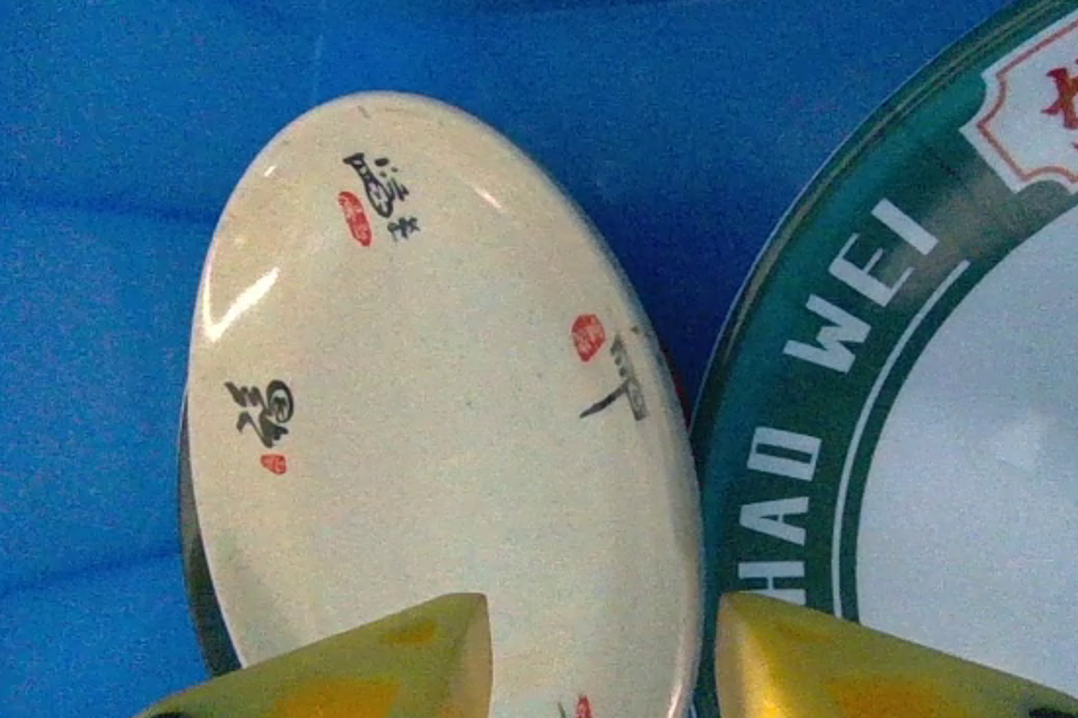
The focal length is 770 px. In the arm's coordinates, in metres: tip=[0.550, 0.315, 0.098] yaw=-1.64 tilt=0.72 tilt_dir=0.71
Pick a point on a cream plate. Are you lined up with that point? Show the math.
Cream plate: pixel (396, 359)
Where the gripper would land if lowered straight down: (731, 559)
Error right in the image ≈ -0.071 m
Error up in the image ≈ 0.034 m
Image right, in the arm's axes = (cos(yaw), sin(yaw)) = (cos(-1.64), sin(-1.64)) = (-0.069, -0.998)
Image up, in the arm's axes = (-sin(yaw), cos(yaw)) = (0.998, -0.069)
Move = error right × image right + error up × image up = -0.071 × (-0.069, -0.998) + 0.034 × (0.998, -0.069) = (0.039, 0.069) m
Target = tip + move = (0.550, 0.315) + (0.039, 0.069) = (0.589, 0.384) m
Length of the move = √(0.039² + 0.069²) = 0.079 m
Lined up (within 0.02 m)? 0.079 ≥ 0.02, so no
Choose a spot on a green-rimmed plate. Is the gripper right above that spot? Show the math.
Green-rimmed plate: pixel (955, 417)
Where the gripper would land if lowered straight down: (731, 559)
Error right in the image ≈ 0.033 m
Error up in the image ≈ 0.023 m
Image right, in the arm's axes = (cos(yaw), sin(yaw)) = (cos(-1.64), sin(-1.64)) = (-0.069, -0.998)
Image up, in the arm's axes = (-sin(yaw), cos(yaw)) = (0.998, -0.069)
Move = error right × image right + error up × image up = 0.033 × (-0.069, -0.998) + 0.023 × (0.998, -0.069) = (0.021, -0.035) m
Target = tip + move = (0.550, 0.315) + (0.021, -0.035) = (0.571, 0.280) m
Length of the move = √(0.021² + (-0.035)²) = 0.041 m
Lined up (within 0.02 m)? 0.041 ≥ 0.02, so no
